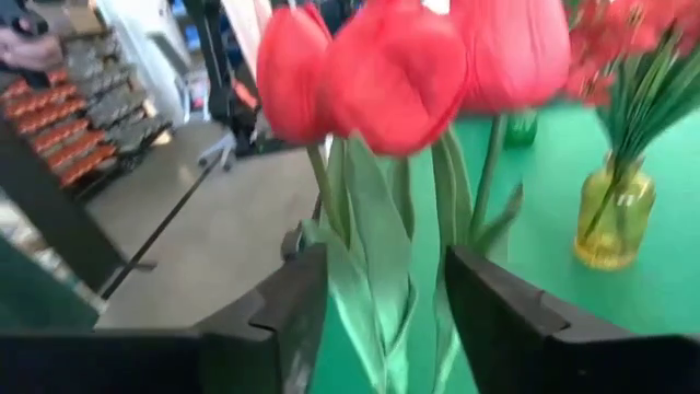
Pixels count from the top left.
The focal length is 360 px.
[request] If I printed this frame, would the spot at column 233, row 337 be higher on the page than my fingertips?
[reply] No.
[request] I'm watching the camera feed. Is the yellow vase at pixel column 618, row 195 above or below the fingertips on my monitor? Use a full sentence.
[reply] In the image, the yellow vase at pixel column 618, row 195 is above the fingertips.
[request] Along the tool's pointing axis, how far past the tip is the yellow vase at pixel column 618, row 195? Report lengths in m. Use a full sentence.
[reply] The yellow vase at pixel column 618, row 195 lies ahead of the gripper tips, along the gripper axis, by 0.246 metres.
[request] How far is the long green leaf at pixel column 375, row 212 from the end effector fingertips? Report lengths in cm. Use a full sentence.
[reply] The long green leaf at pixel column 375, row 212 sits 1.6 centimetres from the gripper's fingertips.
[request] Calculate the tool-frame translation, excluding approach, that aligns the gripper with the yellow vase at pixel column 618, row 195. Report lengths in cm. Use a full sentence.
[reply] To center the yellow vase at pixel column 618, row 195 on the tool axis, the gripper moves 26.1 centimetres right and 6.6 centimetres down.
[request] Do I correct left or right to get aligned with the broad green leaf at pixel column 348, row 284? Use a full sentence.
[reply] To reach the broad green leaf at pixel column 348, row 284, the hand has to go left.
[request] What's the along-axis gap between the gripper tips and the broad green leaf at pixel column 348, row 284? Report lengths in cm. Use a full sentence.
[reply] Looking down the gripper's axis, the fingertips are behind the broad green leaf at pixel column 348, row 284 by 1.3 centimetres.
